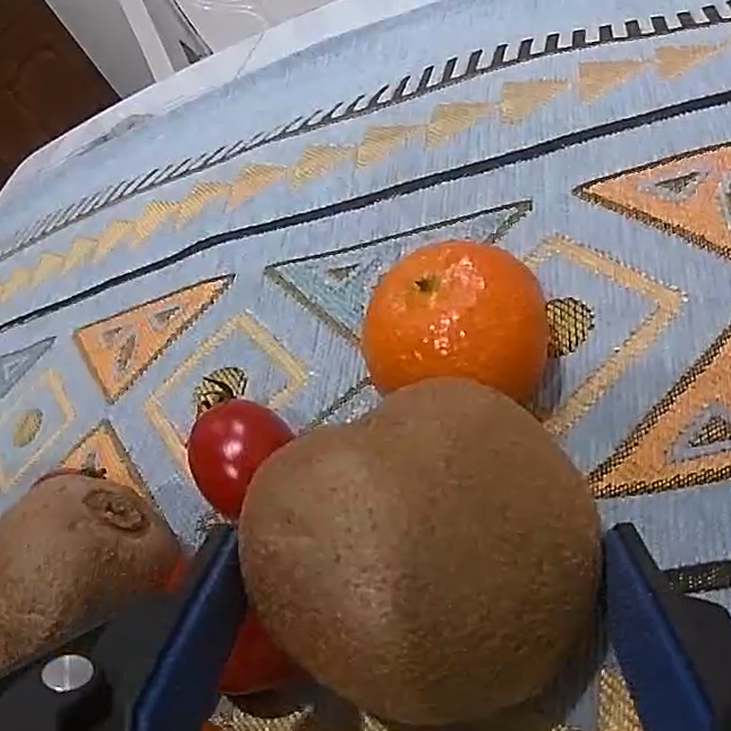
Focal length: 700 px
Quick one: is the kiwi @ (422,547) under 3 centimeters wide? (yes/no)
No

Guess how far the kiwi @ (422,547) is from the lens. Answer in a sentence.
In camera coordinates, the kiwi @ (422,547) has a depth of 0.095 meters.

